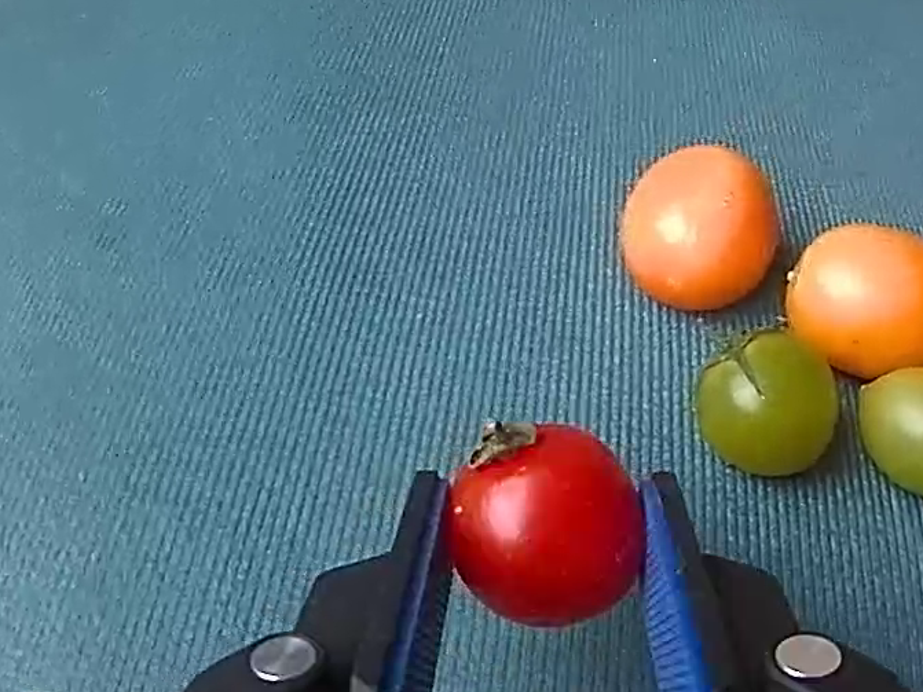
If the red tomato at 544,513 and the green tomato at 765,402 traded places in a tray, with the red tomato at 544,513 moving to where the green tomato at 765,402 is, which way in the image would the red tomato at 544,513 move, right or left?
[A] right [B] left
[A] right
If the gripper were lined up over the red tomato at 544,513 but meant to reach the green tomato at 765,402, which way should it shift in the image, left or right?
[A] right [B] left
[A] right
